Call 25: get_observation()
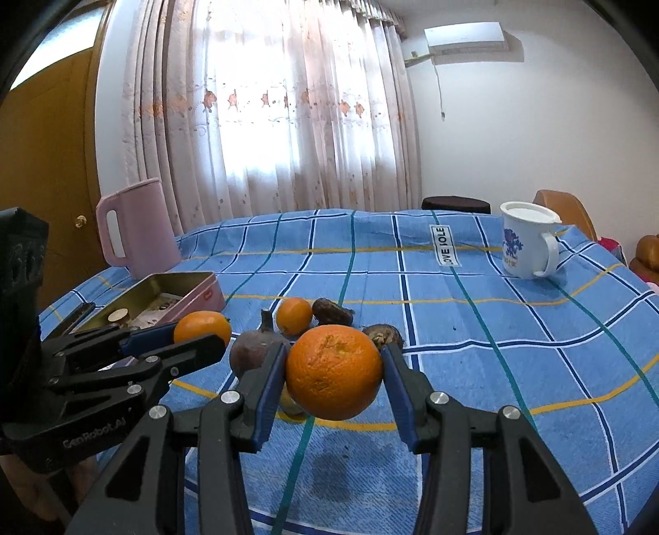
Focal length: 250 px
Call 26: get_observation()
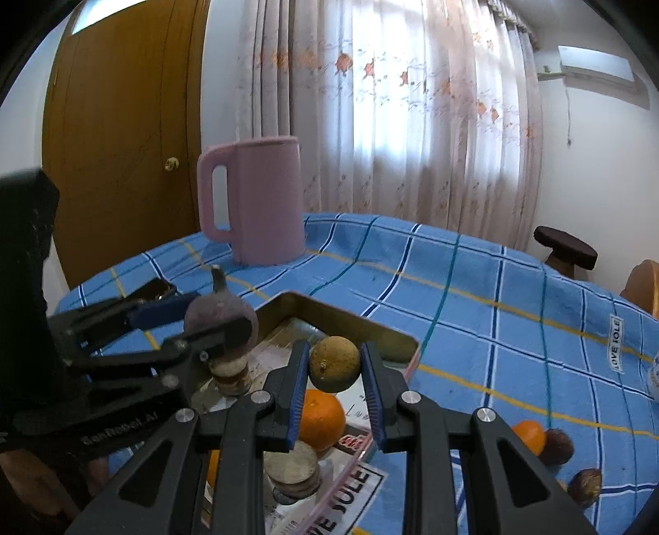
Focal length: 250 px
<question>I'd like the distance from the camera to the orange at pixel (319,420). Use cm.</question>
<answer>14.6</answer>
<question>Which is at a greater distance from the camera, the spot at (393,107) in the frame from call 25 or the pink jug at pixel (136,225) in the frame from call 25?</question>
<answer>spot at (393,107) in the frame from call 25</answer>
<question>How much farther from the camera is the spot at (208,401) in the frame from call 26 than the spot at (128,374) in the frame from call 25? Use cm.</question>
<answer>10.3</answer>
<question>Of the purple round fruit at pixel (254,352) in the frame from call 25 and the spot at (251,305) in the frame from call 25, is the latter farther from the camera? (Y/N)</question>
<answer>Y</answer>
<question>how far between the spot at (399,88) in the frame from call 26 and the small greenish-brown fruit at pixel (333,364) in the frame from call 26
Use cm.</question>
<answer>132.5</answer>
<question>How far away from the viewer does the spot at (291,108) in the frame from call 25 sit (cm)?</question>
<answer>124.5</answer>
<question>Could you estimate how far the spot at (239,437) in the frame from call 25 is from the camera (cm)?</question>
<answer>6.2</answer>
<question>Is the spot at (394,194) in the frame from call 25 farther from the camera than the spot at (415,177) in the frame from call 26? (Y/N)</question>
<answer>Y</answer>
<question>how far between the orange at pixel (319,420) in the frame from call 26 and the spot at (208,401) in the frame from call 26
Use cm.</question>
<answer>10.8</answer>
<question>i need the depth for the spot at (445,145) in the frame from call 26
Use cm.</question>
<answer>109.9</answer>
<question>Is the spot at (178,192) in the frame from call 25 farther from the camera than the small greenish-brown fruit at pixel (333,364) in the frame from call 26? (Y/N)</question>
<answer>Y</answer>
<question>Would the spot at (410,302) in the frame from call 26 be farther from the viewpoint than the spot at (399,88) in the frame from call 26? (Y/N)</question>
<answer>N</answer>
